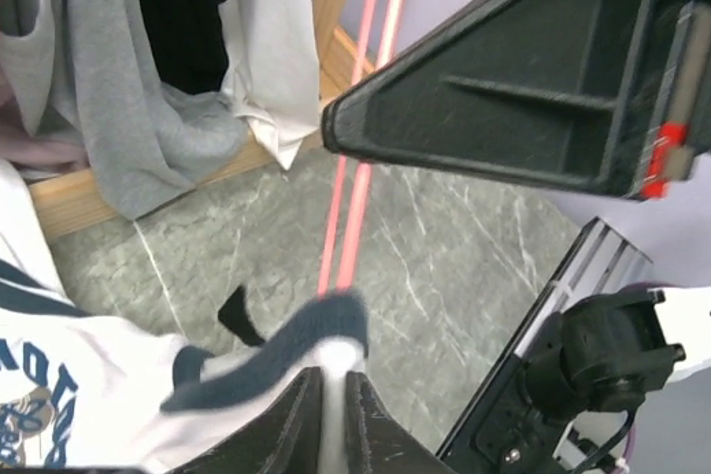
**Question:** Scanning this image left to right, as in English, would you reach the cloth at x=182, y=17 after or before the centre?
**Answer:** before

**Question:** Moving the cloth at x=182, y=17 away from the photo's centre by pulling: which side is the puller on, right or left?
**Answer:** left

